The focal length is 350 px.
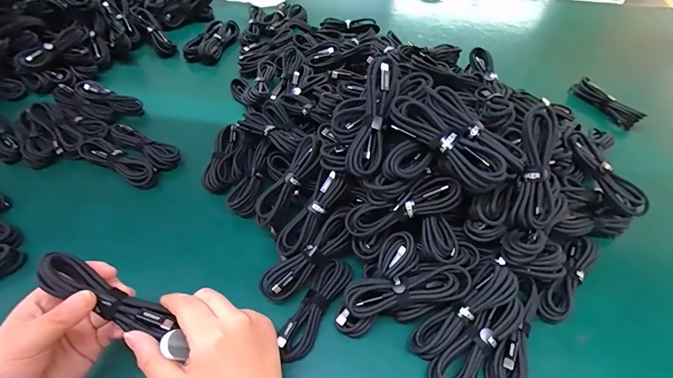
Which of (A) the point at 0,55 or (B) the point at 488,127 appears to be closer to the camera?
(B) the point at 488,127

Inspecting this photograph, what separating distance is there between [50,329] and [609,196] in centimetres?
55.0

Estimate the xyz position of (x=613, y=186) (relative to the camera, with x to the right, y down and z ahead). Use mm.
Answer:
(321, -3, 399)

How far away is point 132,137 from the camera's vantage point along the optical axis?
1.574 feet

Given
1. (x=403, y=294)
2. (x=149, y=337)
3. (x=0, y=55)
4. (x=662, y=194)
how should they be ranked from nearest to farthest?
(x=149, y=337)
(x=403, y=294)
(x=0, y=55)
(x=662, y=194)

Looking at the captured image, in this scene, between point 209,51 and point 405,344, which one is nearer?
point 405,344

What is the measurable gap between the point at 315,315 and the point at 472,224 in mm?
181

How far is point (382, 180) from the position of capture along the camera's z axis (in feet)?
1.083

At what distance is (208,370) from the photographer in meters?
0.230

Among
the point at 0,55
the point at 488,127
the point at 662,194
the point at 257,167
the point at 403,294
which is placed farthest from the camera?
the point at 662,194

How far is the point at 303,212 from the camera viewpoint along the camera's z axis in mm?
366

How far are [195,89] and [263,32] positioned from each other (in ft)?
0.561

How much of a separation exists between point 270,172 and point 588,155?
0.382m

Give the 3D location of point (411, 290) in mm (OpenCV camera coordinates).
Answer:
(70, 94, 321)

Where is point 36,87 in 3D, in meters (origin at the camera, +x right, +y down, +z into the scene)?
(-0.472, -0.160, 0.545)

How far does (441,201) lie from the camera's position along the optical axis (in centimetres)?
33.2

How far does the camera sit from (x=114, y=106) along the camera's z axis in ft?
1.668

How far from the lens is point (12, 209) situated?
0.425 metres

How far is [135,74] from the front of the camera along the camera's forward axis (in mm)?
602

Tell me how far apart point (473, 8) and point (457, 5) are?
0.039 metres

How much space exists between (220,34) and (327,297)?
553 mm

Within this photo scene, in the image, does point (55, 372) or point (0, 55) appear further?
point (0, 55)

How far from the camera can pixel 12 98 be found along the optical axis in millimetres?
542
